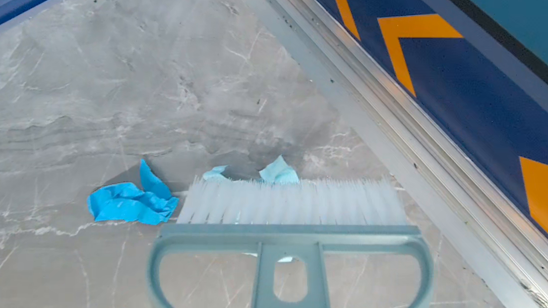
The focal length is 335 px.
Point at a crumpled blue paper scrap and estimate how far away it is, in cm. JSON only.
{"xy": [131, 202], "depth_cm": 23.4}
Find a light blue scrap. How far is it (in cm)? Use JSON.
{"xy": [279, 170], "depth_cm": 24.3}
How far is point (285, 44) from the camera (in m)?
0.306
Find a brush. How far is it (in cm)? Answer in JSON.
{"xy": [291, 212], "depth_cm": 13.5}
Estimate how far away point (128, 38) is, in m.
0.311
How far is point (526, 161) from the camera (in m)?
0.262
